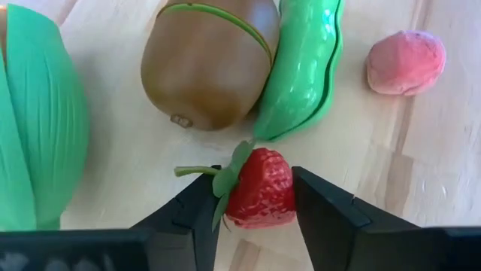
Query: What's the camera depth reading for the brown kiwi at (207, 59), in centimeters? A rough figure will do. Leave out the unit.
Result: 8
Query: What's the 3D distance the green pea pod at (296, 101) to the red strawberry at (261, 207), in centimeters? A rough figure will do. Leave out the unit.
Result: 4
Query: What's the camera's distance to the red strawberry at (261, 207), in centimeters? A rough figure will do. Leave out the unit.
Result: 9
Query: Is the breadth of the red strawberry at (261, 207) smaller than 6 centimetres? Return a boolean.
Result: true
